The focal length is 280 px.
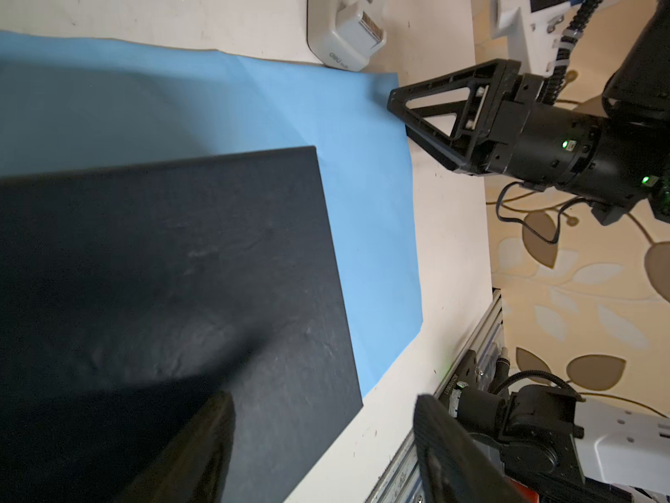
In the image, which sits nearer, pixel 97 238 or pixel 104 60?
pixel 97 238

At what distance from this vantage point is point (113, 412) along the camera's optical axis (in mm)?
72

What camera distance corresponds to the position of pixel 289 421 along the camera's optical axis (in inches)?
4.48

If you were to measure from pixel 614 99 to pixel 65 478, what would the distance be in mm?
350

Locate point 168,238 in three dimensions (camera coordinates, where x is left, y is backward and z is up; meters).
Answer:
(0.050, -0.082, 0.004)

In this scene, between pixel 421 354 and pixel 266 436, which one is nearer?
pixel 266 436

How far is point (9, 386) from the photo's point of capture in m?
0.058

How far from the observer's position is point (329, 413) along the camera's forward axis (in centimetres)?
13.0

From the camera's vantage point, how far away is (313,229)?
0.409ft

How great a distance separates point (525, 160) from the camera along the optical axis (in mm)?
233

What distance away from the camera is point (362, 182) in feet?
0.875

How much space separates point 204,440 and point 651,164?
0.329 metres

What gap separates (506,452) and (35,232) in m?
0.462

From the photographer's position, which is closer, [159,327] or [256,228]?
[159,327]

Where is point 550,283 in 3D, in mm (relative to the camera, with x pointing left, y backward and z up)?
(-437, -589, -61)

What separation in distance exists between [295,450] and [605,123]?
30.5 centimetres

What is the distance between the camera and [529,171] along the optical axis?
0.240 meters

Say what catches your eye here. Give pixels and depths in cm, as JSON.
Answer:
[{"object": "gift box", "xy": [141, 282], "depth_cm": 7.6}]
